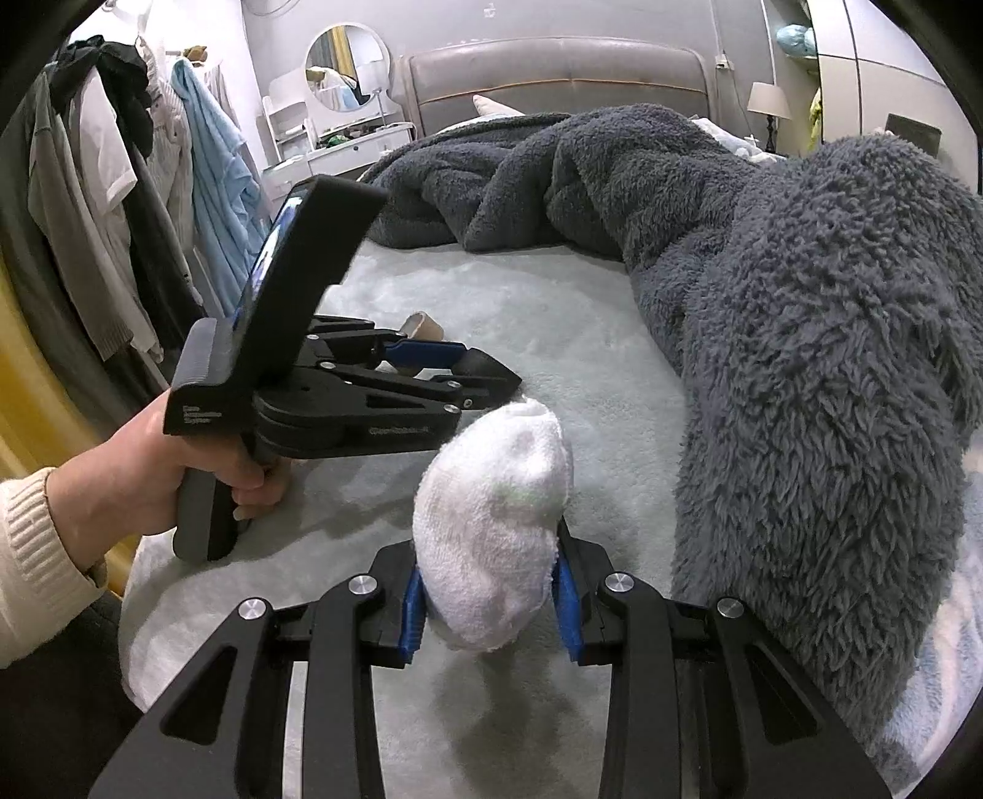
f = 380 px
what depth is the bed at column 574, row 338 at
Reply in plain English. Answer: The depth is 26.4 cm.
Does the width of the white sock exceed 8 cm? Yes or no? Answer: no
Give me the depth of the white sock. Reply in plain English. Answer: 8.2 cm from the camera.
